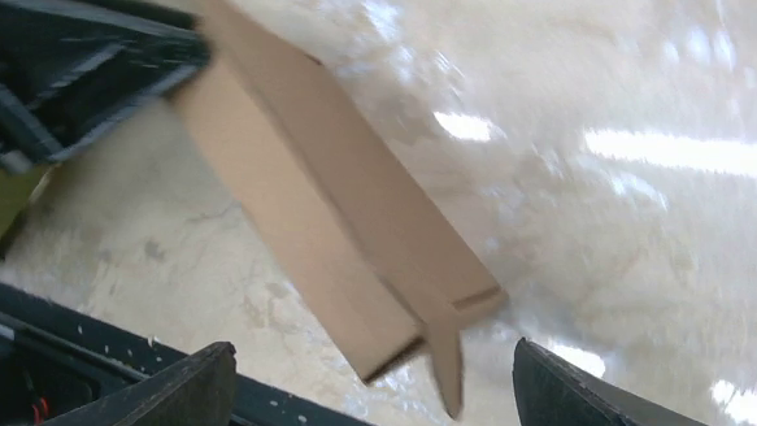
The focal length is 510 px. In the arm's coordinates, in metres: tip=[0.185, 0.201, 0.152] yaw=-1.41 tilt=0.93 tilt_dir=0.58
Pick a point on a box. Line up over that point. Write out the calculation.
Box: at (379, 264)
Going straight down, the gripper lands at: (449, 327)
Offset right in the picture ~ -0.022 m
Offset up in the picture ~ 0.025 m
Picture right, in the arm's axes = (cos(yaw), sin(yaw)) = (cos(-1.41), sin(-1.41)) = (0.160, -0.987)
Picture up, in the arm's axes = (-sin(yaw), cos(yaw)) = (0.987, 0.160)
Move = offset right * picture right + offset up * picture up = -0.022 * (0.160, -0.987) + 0.025 * (0.987, 0.160) = (0.021, 0.026) m
Target = tip + move = (0.185, 0.201) + (0.021, 0.026) = (0.206, 0.227) m
Distance to move = sqrt(0.021**2 + 0.026**2) = 0.033 m
Lined up before the move (within 0.02 m)? 0.033 >= 0.02, so no
